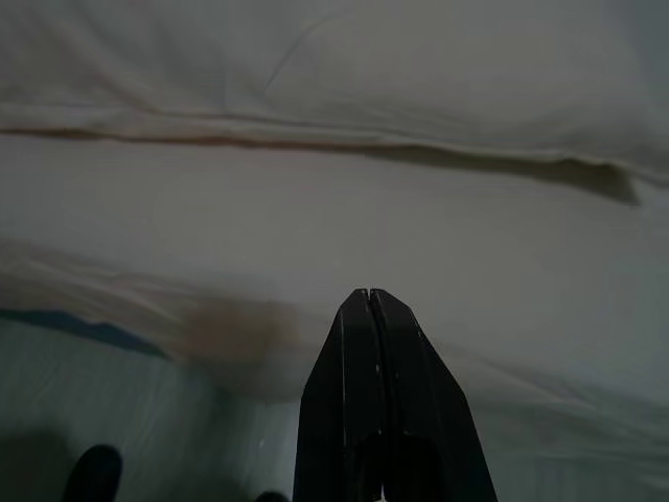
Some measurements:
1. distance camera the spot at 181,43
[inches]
10.6
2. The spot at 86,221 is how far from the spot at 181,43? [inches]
5.5
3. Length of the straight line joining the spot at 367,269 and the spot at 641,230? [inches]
9.6
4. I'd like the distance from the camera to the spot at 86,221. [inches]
11.9
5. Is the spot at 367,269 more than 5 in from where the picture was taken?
yes
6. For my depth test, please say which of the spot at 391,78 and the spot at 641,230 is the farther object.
spot at 641,230
